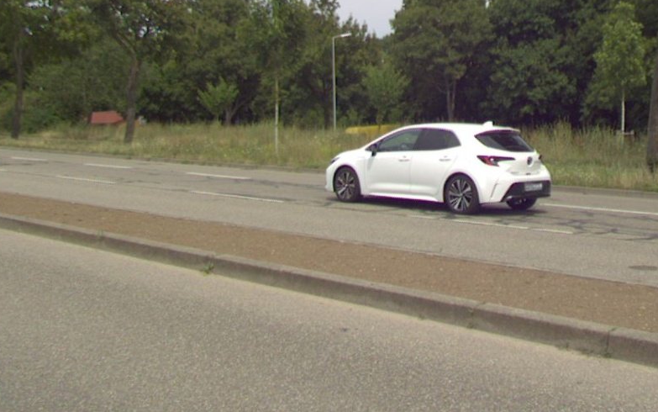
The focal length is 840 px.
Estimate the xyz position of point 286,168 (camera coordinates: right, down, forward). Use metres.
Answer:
(-1.28, -1.15, 26.12)

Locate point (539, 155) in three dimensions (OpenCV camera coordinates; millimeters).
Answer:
(3073, -693, 12003)

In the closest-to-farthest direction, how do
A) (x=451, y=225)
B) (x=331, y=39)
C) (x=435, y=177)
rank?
(x=451, y=225), (x=435, y=177), (x=331, y=39)

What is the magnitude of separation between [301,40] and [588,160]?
1833cm

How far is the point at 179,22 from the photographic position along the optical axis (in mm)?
34462

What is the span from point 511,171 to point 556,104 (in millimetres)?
34185

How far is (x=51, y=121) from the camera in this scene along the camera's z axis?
58.5m

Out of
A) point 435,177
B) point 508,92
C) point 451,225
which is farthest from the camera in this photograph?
point 508,92

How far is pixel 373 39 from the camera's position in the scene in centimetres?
5546

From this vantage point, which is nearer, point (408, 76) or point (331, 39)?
point (408, 76)

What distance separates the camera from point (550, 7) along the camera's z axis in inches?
1756

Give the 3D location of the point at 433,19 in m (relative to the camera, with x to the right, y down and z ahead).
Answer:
(5.85, -10.08, 45.91)

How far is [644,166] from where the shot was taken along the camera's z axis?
18306mm

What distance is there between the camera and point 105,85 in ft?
211

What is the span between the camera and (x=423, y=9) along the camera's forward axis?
45.9 meters

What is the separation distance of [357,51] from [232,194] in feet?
136

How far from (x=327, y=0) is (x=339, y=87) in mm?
6127

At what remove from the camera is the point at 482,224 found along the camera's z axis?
11142 millimetres

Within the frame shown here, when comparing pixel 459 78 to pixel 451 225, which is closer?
pixel 451 225

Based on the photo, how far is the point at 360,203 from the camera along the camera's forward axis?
14.6 metres

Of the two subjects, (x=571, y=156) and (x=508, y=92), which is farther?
(x=508, y=92)

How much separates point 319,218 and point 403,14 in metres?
36.3

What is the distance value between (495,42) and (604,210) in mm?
33918
